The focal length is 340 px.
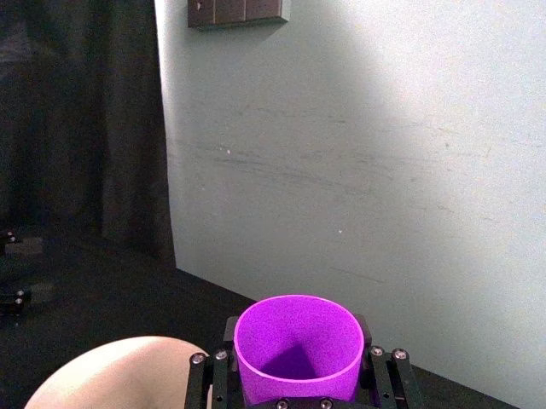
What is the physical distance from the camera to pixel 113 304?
0.497m

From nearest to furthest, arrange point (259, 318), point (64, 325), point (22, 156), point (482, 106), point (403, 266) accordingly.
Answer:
1. point (259, 318)
2. point (64, 325)
3. point (482, 106)
4. point (403, 266)
5. point (22, 156)

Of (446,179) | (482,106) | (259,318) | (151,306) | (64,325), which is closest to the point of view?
(259,318)

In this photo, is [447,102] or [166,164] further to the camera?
[166,164]

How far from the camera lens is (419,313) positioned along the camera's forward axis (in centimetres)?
70.4

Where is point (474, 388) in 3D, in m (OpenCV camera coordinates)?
(0.412, 0.374, 0.678)

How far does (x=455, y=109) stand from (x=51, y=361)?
0.715 m

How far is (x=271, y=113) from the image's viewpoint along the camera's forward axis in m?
0.799

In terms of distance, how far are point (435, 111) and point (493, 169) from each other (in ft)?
0.476

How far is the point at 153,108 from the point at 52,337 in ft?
2.087

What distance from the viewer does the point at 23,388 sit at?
0.348 metres

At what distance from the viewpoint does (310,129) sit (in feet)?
2.468

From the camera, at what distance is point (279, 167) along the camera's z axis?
2.664 ft

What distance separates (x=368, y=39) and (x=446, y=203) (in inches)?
13.90

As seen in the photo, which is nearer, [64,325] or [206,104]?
[64,325]

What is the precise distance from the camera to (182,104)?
950 millimetres

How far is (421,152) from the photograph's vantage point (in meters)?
0.640

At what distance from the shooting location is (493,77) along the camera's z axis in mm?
560

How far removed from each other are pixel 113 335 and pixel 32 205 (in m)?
0.563

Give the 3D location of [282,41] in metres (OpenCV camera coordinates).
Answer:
(0.023, -0.370, 0.754)

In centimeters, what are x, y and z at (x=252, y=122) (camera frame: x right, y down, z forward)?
(-5.0, -20.6, 83.3)

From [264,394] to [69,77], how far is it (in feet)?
3.062

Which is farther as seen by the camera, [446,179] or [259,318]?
[446,179]
